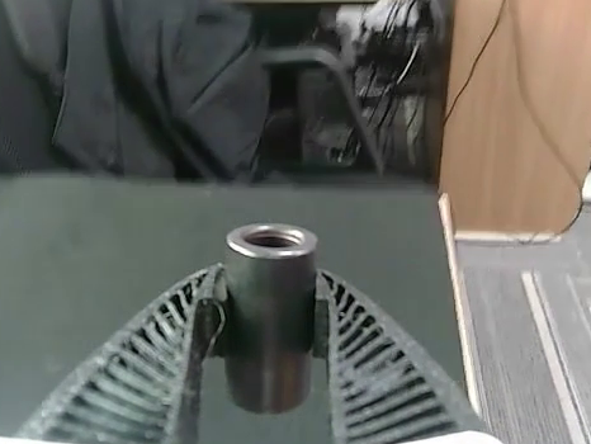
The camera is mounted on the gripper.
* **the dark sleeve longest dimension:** 4.1cm
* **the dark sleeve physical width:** 1.8cm
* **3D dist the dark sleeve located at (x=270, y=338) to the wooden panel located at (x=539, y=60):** 99.9cm
